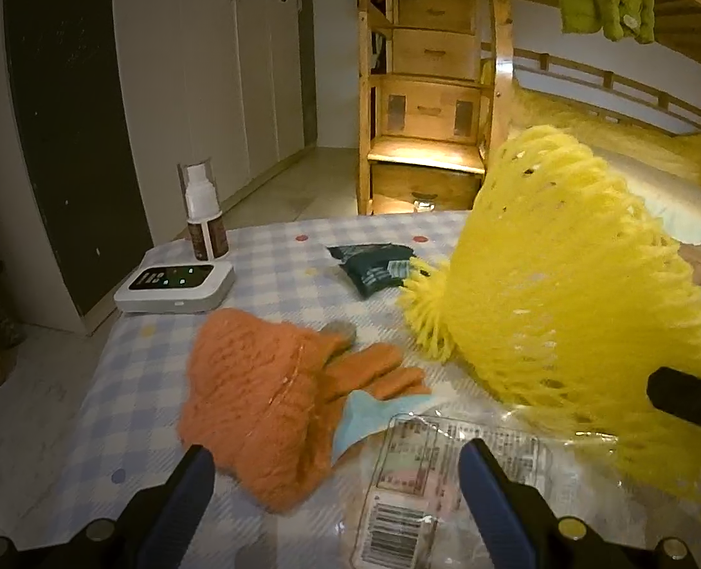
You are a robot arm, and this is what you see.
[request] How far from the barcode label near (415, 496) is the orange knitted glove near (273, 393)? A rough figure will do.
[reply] 77 millimetres.
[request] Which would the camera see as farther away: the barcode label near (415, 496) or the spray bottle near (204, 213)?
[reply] The spray bottle.
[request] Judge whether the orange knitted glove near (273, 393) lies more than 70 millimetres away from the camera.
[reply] Yes.
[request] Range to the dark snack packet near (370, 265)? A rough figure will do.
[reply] 299 millimetres.
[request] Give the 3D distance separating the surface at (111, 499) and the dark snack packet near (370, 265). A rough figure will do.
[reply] 232 millimetres.
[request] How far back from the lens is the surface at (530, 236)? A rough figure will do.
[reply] 165 millimetres.
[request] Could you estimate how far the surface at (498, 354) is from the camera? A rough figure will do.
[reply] 194 millimetres.
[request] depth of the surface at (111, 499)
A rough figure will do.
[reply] 146 millimetres.
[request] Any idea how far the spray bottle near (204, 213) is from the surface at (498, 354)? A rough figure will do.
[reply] 262 millimetres.
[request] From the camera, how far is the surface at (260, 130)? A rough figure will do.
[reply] 1852 millimetres.
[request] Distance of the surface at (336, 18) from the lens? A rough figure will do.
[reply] 2221 millimetres.
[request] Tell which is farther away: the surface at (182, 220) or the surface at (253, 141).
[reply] The surface at (253, 141).
